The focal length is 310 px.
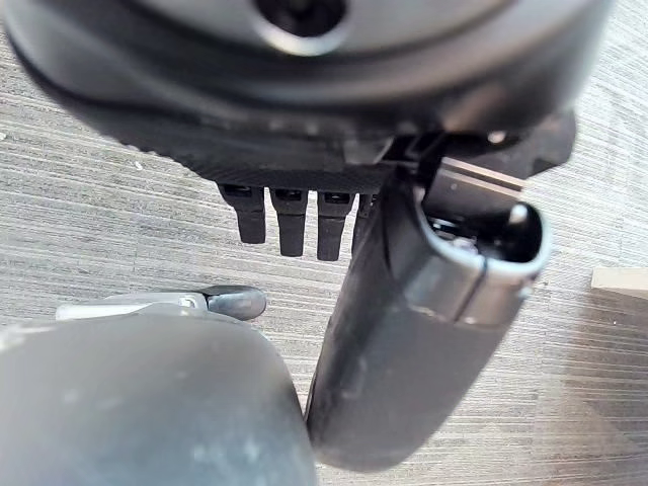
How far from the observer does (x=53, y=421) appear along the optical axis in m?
0.08

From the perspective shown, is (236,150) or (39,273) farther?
(39,273)

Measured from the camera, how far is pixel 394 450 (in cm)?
8.1

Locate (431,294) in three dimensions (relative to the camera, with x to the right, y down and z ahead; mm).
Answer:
(15, 6, 51)

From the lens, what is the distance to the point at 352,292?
63 mm

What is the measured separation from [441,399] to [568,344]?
3.406 feet

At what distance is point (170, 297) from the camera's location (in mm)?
532

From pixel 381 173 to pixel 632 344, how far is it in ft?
4.13

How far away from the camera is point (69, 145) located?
22.10 inches

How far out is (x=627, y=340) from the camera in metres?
0.92

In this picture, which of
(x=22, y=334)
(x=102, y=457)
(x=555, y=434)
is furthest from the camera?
(x=555, y=434)

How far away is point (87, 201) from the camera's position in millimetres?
567

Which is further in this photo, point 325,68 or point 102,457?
point 102,457

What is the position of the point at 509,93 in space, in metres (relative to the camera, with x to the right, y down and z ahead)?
(0.024, -0.023, 0.043)

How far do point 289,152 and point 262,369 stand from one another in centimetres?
9.1

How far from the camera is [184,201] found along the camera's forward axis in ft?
1.99

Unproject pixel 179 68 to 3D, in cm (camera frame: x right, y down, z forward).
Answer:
(-2.1, -2.5, 4.1)

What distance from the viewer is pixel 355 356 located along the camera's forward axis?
0.214 feet

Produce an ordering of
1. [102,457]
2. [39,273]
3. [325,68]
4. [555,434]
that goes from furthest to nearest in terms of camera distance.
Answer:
1. [555,434]
2. [39,273]
3. [102,457]
4. [325,68]

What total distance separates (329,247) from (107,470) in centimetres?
13.8

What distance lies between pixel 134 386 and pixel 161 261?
60.2cm

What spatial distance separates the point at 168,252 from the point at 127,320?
0.57m

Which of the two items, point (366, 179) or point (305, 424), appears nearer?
point (366, 179)
